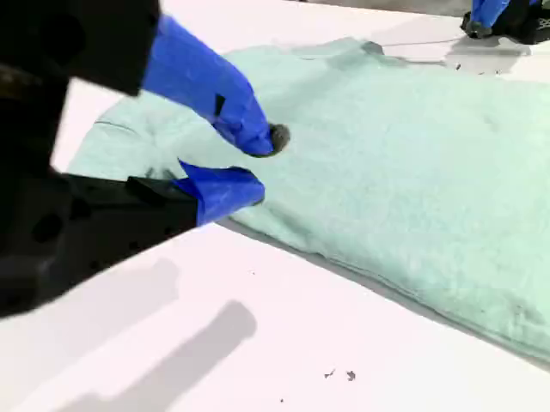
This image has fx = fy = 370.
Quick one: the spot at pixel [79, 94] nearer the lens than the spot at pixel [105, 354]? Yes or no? No.
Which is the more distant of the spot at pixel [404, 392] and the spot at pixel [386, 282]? The spot at pixel [386, 282].
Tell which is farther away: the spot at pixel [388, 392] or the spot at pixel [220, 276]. The spot at pixel [220, 276].
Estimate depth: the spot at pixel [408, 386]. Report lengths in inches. Approx. 4.6 in.
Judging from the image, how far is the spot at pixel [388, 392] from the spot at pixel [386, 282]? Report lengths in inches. Approx. 1.7 in.
